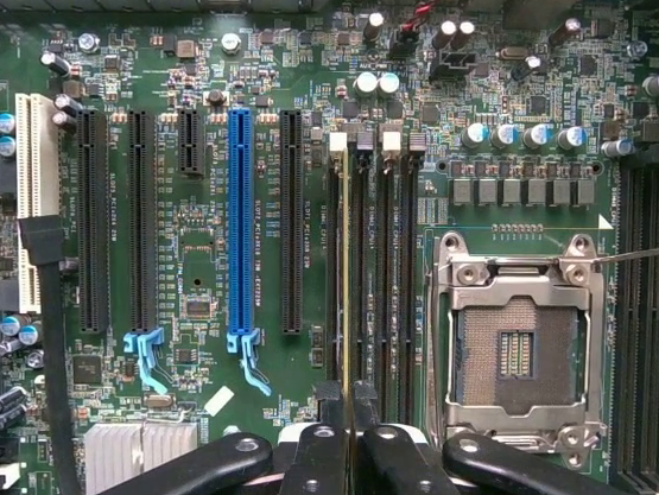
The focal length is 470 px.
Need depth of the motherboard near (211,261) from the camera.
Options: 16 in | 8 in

8 in

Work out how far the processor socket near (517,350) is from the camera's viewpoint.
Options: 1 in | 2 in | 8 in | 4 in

8 in

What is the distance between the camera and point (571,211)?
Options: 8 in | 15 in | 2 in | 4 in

8 in

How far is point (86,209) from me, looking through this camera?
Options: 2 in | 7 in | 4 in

7 in

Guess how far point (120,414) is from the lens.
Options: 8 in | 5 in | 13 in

8 in

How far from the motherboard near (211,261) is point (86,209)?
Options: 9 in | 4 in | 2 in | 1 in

2 in

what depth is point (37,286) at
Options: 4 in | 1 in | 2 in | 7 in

7 in

